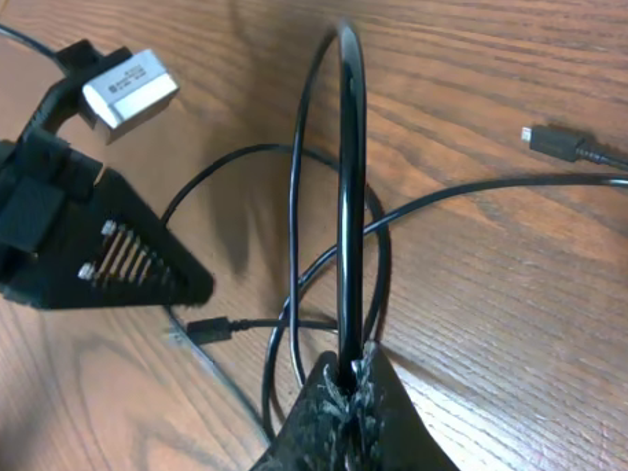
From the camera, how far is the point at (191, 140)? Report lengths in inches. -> around 13.7 in
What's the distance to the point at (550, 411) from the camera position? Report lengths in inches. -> around 6.7 in
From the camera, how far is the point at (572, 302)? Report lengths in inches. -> around 6.8 in
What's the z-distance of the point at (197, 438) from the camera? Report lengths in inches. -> around 10.8 in
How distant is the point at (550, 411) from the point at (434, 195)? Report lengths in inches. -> around 4.2 in
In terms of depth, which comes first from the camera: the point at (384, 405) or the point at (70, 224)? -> the point at (384, 405)
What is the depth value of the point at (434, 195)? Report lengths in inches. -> around 8.6 in
